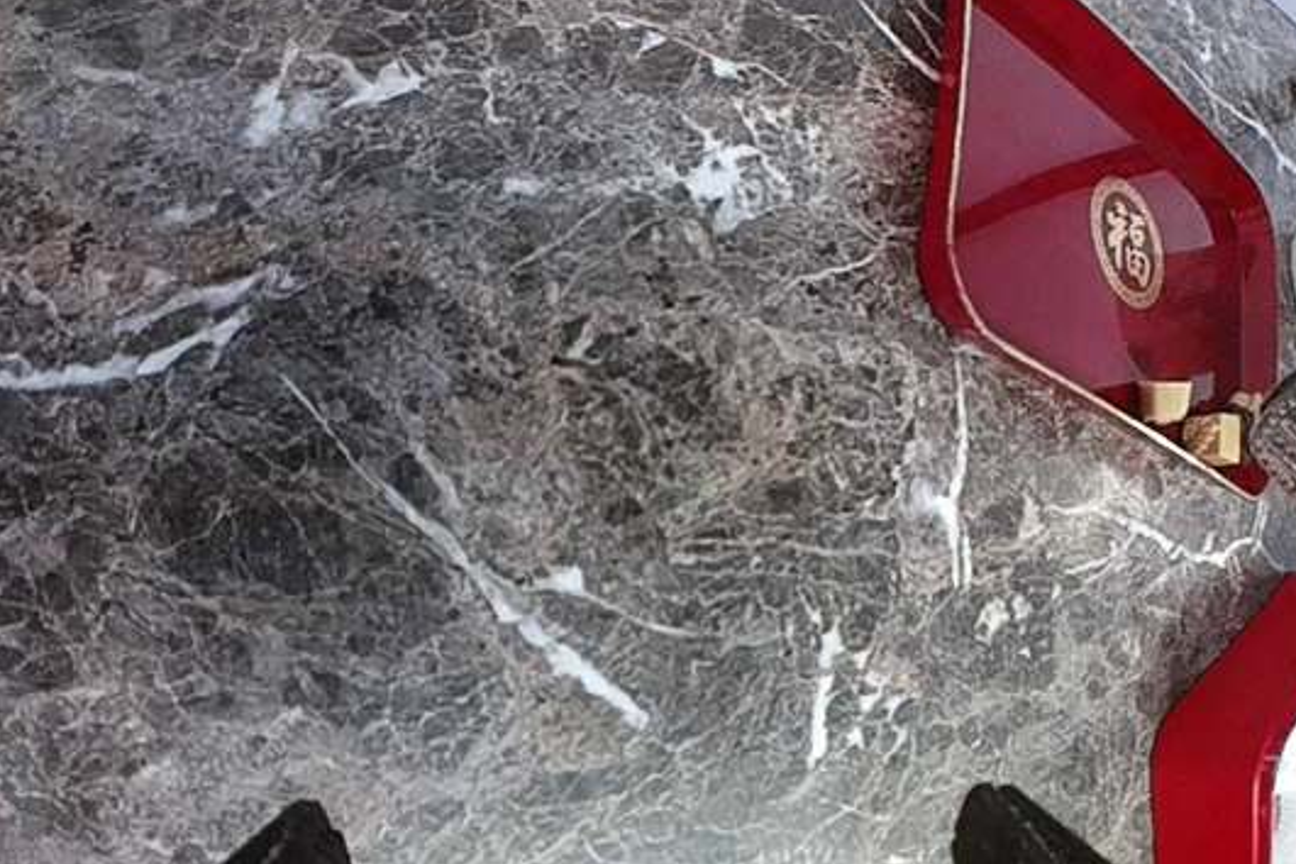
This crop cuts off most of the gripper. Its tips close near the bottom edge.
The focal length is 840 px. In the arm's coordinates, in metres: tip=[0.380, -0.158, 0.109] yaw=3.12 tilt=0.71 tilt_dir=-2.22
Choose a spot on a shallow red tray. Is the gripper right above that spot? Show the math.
Shallow red tray: at (1075, 169)
Spot straight below the gripper: (466, 700)
Gap right in the picture ≈ 0.229 m
Gap up in the picture ≈ 0.168 m
Picture right, in the arm's axes = (cos(yaw), sin(yaw)) = (cos(3.12), sin(3.12)) = (-1.000, 0.022)
Picture up, in the arm's axes = (-sin(yaw), cos(yaw)) = (-0.022, -1.000)
Move = gap right * picture right + gap up * picture up = 0.229 * (-1.000, 0.022) + 0.168 * (-0.022, -1.000) = (-0.233, -0.163) m
New position = tip + move = (0.380, -0.158) + (-0.233, -0.163) = (0.147, -0.321) m
Length of the move = sqrt((-0.233)^2 + (-0.163)^2) = 0.284 m
Lined up (within 0.02 m)? 0.284 >= 0.02, so no
